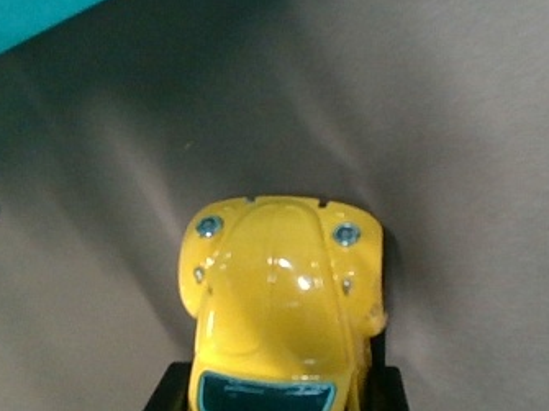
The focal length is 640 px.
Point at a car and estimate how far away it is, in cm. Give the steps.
Location: (279, 270)
Opposite edges: (189, 386), (366, 379)
Size in pixels = √((366 - 189)² + (386 - 379)²) = 177 px
Actual size ≈ 4.0 cm
Distance from the camera = focal length × actual size / size in pixels = 640 × 4.0 / 177 = 14.5 cm
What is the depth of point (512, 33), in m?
0.139
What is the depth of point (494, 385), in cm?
16.3
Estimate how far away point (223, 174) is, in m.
0.164
